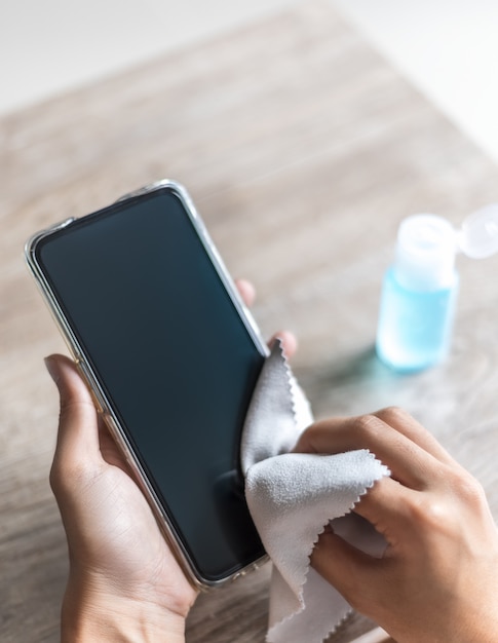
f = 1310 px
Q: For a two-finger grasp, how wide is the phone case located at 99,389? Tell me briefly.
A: Width-wise, the phone case located at 99,389 comes in at 2.7 inches.
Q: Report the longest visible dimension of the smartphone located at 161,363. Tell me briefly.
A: The actual length of the smartphone located at 161,363 is close to 5.9 inches.
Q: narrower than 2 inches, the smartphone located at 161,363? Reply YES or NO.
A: NO.
